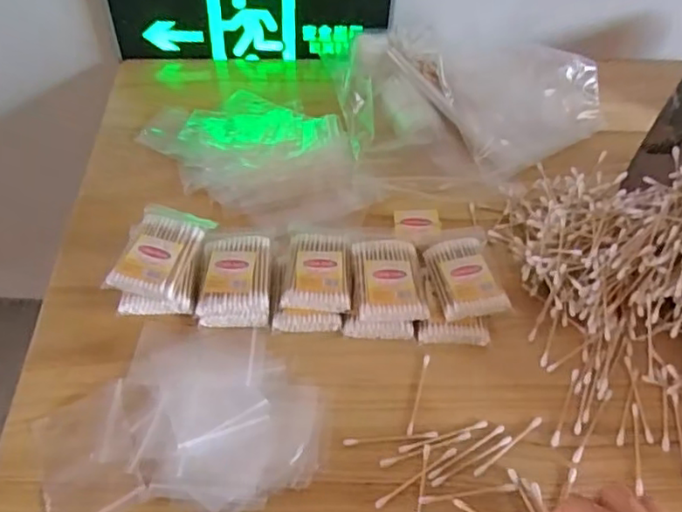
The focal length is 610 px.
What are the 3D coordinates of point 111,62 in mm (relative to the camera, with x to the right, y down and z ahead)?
(-288, -243, 763)

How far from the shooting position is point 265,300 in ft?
1.649

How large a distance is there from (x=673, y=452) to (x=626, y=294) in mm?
130

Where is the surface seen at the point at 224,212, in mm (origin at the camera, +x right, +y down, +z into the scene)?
(-113, -42, 593)

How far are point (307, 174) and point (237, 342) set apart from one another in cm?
19.9

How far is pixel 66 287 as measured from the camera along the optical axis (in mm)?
539

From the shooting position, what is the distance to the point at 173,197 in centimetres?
61.0

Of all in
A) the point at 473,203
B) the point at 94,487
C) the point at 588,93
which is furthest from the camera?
the point at 588,93

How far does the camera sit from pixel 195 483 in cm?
41.8

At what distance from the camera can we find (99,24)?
28.67 inches

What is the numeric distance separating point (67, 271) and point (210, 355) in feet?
0.552

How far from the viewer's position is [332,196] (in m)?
0.606

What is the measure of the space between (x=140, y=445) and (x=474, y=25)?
0.610 m

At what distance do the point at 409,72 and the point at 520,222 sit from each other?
0.217 metres

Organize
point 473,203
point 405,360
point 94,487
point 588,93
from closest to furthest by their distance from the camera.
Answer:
point 94,487
point 405,360
point 473,203
point 588,93

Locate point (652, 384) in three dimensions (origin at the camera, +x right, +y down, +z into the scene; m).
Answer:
(0.250, 0.102, 0.488)

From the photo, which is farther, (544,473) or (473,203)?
(473,203)

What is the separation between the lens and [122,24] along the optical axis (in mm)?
722

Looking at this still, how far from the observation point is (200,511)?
1.385ft

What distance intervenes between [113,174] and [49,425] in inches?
10.46

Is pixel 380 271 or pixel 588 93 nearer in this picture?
pixel 380 271

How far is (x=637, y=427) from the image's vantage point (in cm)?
46.7

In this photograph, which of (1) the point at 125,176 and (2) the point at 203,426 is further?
(1) the point at 125,176
